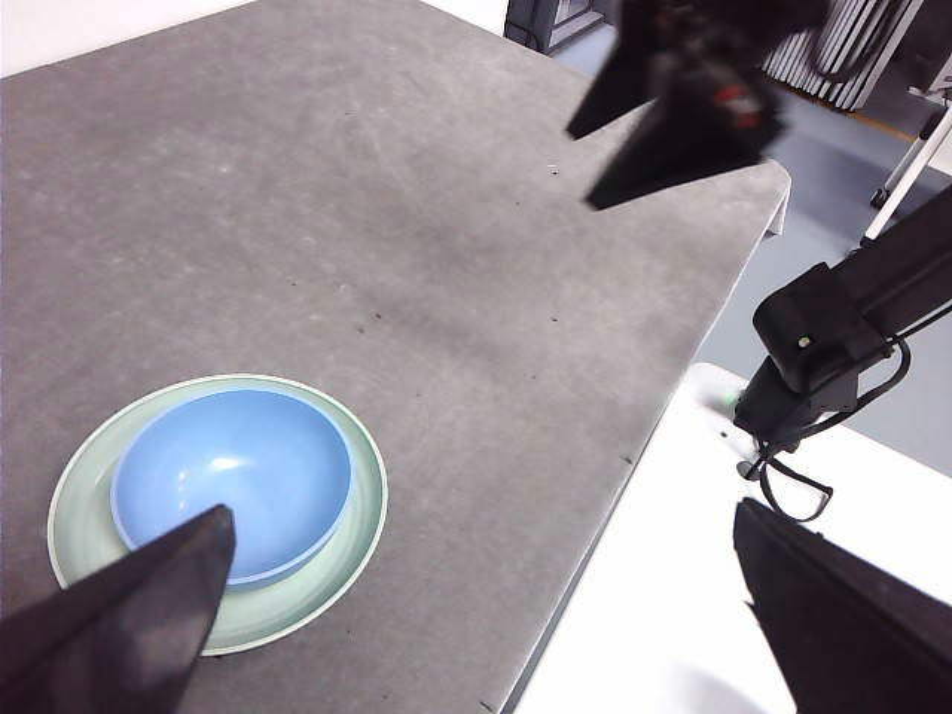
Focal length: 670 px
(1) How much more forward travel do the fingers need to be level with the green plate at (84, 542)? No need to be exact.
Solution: Estimated 23 cm.
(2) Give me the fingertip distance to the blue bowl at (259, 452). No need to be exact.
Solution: I estimate 39 cm.
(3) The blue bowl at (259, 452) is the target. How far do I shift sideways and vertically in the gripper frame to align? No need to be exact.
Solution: Go 16 cm left and 16 cm down.
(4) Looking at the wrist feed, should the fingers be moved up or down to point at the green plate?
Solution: In the picture, down.
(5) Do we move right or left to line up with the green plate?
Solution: Left, that's it.
